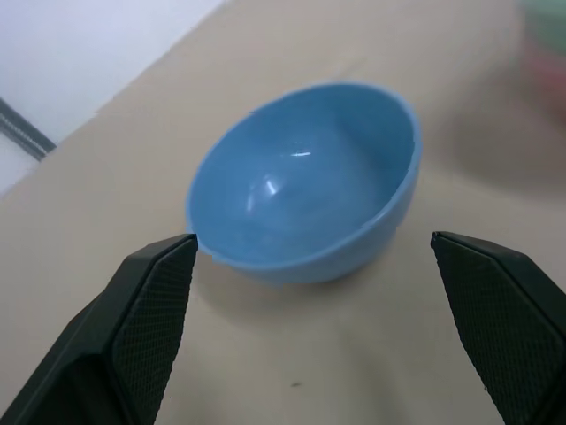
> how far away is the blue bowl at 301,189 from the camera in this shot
About 10.0 in.
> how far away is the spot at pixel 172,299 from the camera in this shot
About 3.2 in.
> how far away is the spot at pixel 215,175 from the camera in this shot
About 9.5 in.
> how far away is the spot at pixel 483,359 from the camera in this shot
About 3.1 in.
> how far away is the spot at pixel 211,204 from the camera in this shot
About 9.1 in.
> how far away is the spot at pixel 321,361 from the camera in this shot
About 6.8 in.
